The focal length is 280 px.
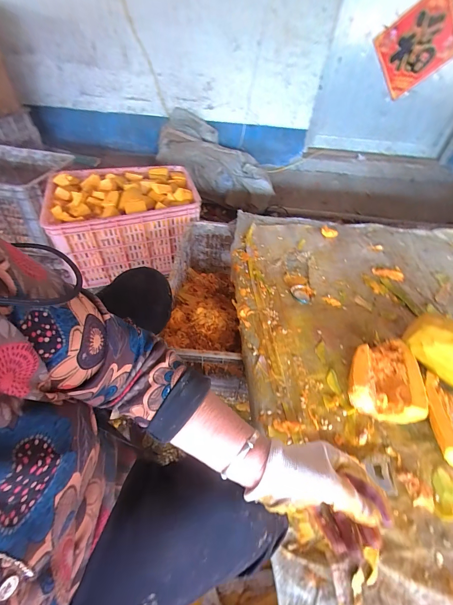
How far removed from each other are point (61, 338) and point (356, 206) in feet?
6.065

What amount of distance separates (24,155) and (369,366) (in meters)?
1.521

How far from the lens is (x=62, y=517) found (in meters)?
0.213

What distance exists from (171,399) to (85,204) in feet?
2.905

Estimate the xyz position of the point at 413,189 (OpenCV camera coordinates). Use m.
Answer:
(1.176, -0.712, 1.748)

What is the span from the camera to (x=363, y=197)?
1.723 metres

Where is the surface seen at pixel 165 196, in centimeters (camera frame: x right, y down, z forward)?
(-22.6, -38.9, 102.3)

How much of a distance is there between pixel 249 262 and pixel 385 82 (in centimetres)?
153.4

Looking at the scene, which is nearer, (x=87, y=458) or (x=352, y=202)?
(x=87, y=458)

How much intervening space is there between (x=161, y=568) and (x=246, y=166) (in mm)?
1525

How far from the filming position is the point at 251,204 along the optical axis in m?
1.504

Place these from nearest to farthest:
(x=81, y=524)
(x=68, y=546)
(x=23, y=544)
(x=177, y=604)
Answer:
(x=23, y=544) → (x=68, y=546) → (x=81, y=524) → (x=177, y=604)

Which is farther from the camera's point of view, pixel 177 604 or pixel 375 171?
pixel 375 171

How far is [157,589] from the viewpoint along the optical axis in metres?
0.293

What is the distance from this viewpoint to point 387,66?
4.782ft

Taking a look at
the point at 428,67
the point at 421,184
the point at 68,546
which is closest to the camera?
the point at 68,546

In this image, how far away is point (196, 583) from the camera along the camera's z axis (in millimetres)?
303

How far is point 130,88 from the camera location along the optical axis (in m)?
1.430

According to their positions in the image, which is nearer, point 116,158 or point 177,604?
point 177,604

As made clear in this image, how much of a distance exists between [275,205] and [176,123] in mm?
727

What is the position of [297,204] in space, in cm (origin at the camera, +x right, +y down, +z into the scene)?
(40.4, -56.0, 159.2)

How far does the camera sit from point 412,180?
5.790 ft

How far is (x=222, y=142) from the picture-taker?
5.381 feet
